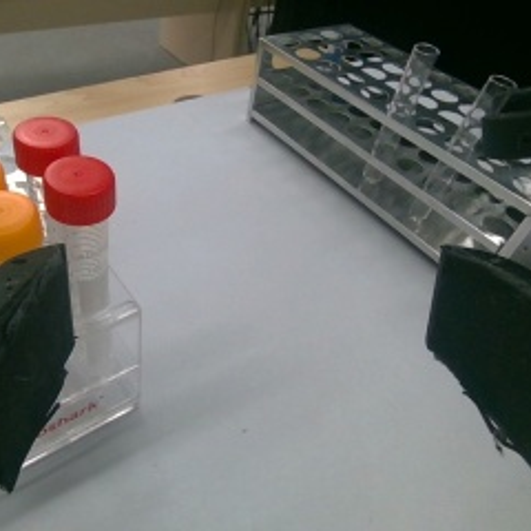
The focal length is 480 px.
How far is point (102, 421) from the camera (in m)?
0.216
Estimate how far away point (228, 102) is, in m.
0.451
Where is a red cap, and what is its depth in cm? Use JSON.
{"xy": [78, 175], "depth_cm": 13.9}
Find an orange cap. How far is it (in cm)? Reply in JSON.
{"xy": [1, 220], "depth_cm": 13.1}
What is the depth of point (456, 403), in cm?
24.5
